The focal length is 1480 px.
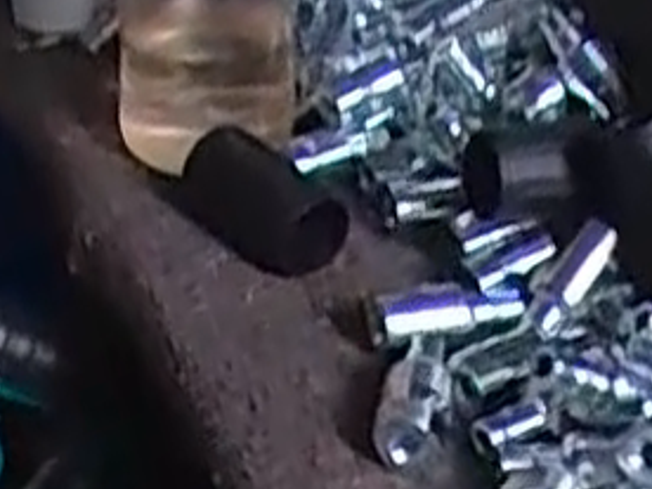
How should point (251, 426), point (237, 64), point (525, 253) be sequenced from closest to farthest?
1. point (251, 426)
2. point (525, 253)
3. point (237, 64)

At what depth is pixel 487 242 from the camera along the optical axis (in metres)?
0.538

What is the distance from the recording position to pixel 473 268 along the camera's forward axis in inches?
20.34

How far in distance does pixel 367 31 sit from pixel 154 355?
0.190 m

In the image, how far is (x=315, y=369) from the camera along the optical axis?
1.606 ft

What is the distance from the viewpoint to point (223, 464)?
18.31 inches

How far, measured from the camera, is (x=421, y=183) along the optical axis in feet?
1.857

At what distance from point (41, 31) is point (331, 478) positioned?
0.325 m

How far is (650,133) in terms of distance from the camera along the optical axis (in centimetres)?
47.4

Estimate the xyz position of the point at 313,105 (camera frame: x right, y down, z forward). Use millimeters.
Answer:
(-5, -59, 622)

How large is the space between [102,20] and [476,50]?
0.171 metres

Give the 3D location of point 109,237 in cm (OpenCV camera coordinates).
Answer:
(-8.4, -0.3, 57.3)

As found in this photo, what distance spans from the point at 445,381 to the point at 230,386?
0.237 ft

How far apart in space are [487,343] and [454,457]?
48 millimetres

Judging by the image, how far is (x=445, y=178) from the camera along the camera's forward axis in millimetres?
565

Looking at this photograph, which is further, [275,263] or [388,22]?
[388,22]

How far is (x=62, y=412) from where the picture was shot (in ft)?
2.083

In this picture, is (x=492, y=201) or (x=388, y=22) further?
(x=388, y=22)

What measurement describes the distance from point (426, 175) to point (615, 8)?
0.101 metres

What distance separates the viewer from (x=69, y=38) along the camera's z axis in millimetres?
687

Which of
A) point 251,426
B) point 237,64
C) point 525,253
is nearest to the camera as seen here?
point 251,426

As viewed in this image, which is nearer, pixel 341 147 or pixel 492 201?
pixel 492 201

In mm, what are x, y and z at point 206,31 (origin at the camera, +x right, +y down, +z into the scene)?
(-47, -84, 582)
